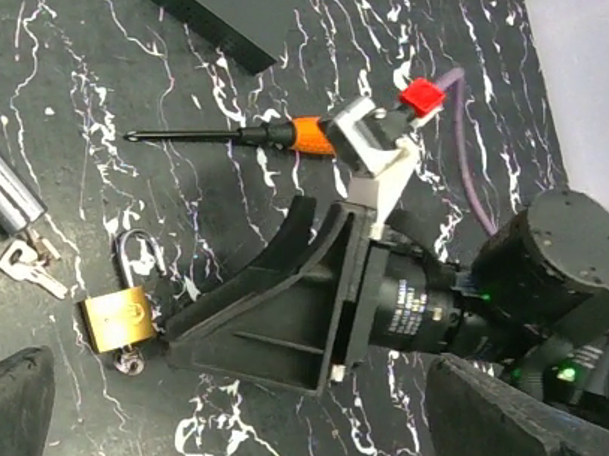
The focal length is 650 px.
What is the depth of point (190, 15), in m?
0.424
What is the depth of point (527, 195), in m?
0.655
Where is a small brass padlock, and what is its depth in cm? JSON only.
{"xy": [120, 311], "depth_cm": 37.1}
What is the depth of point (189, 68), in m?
0.431
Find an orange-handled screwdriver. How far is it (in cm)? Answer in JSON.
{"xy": [297, 133], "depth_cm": 45.3}
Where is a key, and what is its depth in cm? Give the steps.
Position in the image: (18, 260)
Edges: (5, 250), (67, 297)
Size in the image = sqrt((67 - 5)^2 + (297 - 250)^2) = 78 px
Real size: about 4.2 cm
Distance from the camera = focal length * real size / size in the image = 650 * 4.2 / 78 = 35.0 cm
